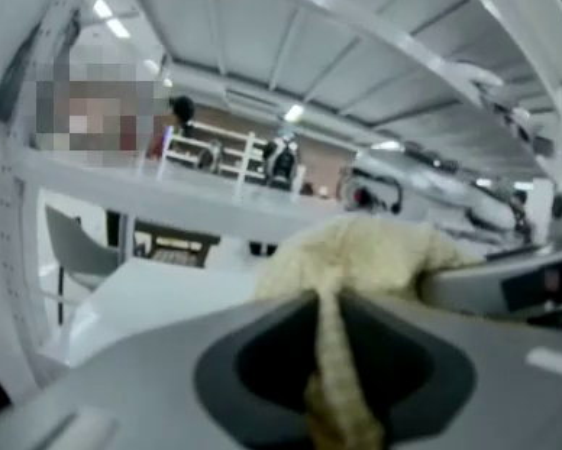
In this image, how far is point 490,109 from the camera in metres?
0.368

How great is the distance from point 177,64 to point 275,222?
2.743 feet

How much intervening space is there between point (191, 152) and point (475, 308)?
18.874ft

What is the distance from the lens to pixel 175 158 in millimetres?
5008

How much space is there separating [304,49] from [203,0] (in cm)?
28.2

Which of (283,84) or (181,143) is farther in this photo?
(181,143)

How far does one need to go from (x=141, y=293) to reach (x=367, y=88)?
101.2cm

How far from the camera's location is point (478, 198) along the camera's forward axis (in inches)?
22.31

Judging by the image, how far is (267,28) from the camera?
39.4 cm

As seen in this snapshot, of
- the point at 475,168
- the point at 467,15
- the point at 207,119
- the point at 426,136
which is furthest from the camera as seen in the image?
the point at 207,119

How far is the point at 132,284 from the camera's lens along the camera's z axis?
72.6 centimetres

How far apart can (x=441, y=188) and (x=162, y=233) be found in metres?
1.402

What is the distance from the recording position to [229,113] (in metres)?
5.041

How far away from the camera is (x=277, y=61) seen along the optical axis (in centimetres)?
55.8

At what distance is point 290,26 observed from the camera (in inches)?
14.33

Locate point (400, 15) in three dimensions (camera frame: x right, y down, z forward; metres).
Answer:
(0.448, -0.839, 0.532)

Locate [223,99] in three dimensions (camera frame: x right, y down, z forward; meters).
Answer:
(-1.528, -3.036, 4.839)

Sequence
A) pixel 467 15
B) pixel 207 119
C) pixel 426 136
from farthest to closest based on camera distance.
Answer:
1. pixel 207 119
2. pixel 426 136
3. pixel 467 15

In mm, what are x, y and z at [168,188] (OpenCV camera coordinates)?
(-171, -50, 319)

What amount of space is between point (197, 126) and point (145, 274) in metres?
5.061

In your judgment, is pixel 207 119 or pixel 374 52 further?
pixel 207 119

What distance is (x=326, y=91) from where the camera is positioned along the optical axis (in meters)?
0.706

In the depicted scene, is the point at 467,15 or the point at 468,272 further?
the point at 467,15
